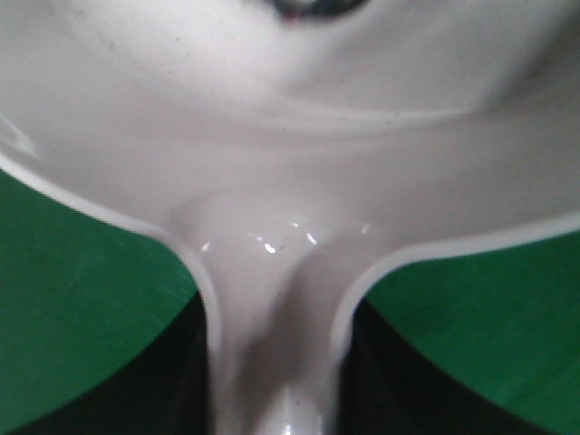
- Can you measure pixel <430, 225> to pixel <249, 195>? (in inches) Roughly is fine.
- Approx. 2 inches
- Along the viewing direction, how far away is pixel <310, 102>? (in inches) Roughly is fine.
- Approx. 6 inches
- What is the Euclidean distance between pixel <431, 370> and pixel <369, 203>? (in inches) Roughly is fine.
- Approx. 2 inches
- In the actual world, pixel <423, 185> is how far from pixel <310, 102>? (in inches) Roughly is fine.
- Approx. 2 inches
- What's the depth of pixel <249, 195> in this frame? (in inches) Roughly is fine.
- Approx. 5 inches
